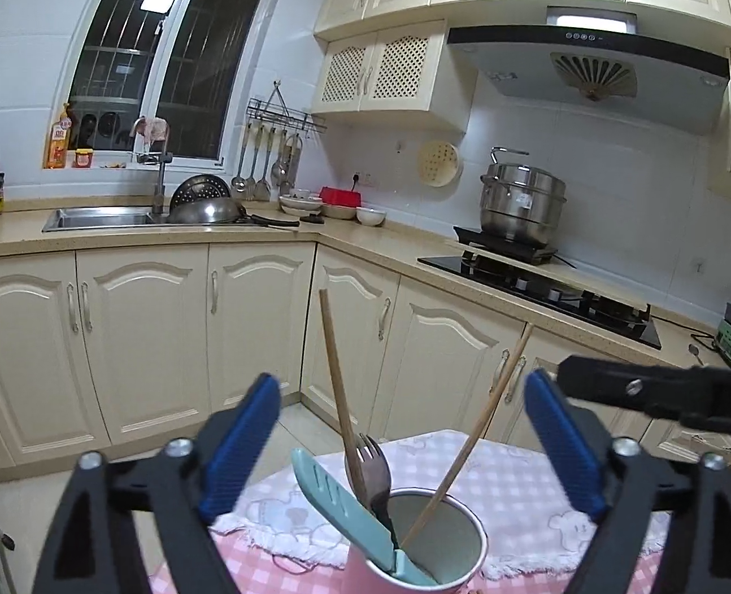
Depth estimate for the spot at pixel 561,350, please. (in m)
0.73
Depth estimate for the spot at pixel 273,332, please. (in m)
1.29
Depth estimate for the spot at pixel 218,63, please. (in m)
1.28
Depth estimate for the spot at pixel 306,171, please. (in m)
1.80
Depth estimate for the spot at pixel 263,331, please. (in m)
1.25
